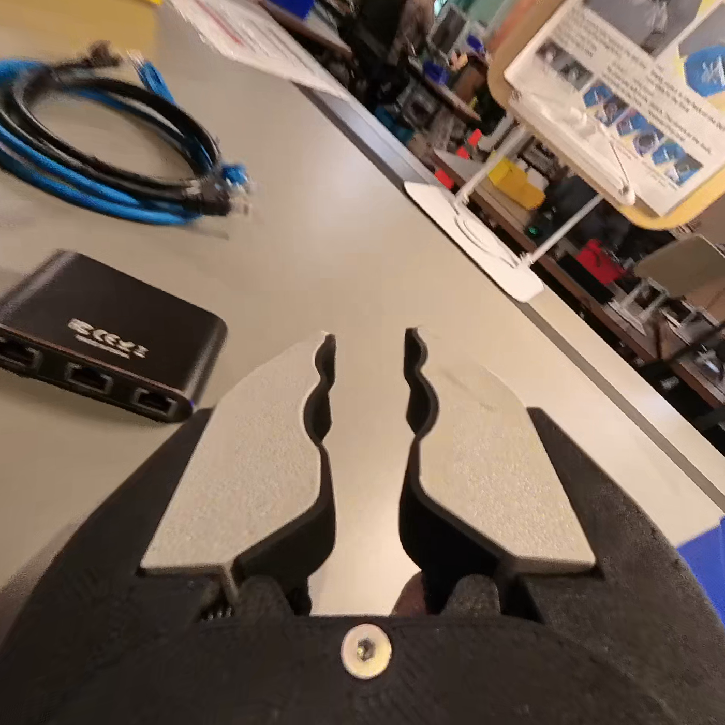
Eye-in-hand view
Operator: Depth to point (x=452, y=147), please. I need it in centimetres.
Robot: approximately 493.8 centimetres
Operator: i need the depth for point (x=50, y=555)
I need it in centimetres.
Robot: approximately 12.9 centimetres
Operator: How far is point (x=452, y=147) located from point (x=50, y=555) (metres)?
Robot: approximately 5.604 metres
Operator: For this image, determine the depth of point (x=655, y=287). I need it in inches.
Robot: approximately 64.7 inches
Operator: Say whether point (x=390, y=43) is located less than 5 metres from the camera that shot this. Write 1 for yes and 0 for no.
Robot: 1
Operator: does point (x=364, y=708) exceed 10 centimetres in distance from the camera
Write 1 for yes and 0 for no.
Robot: 0
